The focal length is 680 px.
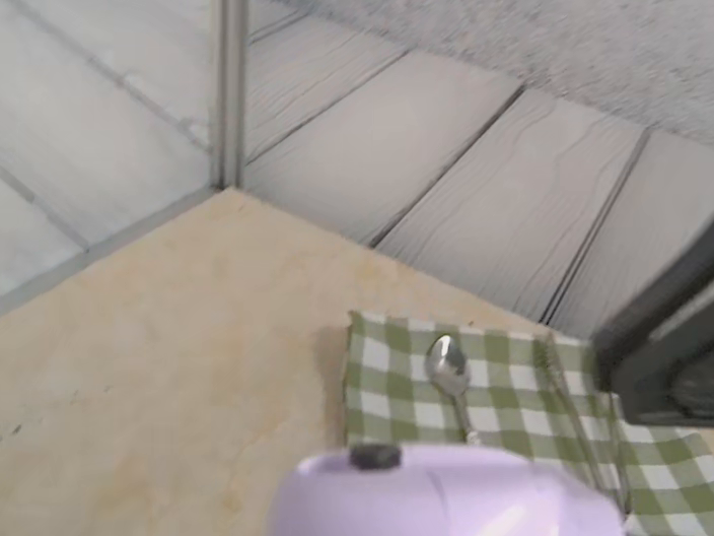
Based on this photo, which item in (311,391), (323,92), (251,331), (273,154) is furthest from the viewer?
(273,154)

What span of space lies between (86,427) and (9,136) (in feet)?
0.81

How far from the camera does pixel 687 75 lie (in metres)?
0.59

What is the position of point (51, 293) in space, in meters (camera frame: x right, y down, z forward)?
(-0.266, 0.024, 0.612)

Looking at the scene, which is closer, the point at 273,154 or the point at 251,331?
the point at 251,331

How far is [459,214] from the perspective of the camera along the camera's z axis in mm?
747

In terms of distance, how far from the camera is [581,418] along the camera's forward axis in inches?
22.62

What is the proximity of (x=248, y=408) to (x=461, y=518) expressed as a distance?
0.49 m

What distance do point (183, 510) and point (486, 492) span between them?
43.5 centimetres

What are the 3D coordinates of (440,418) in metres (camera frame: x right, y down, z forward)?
(0.070, 0.116, 0.544)

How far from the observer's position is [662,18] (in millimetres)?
583

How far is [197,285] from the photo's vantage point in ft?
2.15

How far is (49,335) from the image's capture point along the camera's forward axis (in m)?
0.57

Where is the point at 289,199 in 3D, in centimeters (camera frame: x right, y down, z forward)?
(-7.9, -7.5, 84.7)

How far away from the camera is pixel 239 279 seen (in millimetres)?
671

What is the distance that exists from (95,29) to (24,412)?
330mm

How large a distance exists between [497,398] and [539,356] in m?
0.07

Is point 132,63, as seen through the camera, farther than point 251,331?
Yes

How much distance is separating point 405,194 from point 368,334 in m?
0.23

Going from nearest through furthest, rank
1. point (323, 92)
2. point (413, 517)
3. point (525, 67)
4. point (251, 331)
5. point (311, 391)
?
1. point (413, 517)
2. point (311, 391)
3. point (251, 331)
4. point (525, 67)
5. point (323, 92)

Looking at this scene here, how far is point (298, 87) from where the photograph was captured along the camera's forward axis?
2.571ft

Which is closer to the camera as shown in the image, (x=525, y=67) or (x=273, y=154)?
(x=525, y=67)

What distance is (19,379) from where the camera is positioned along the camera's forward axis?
531 millimetres
